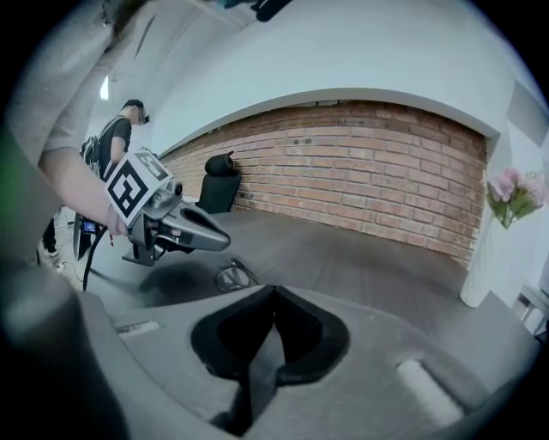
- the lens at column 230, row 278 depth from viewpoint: 21.0 centimetres
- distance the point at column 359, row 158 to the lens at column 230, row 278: 73.6 centimetres
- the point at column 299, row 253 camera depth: 32.7 centimetres
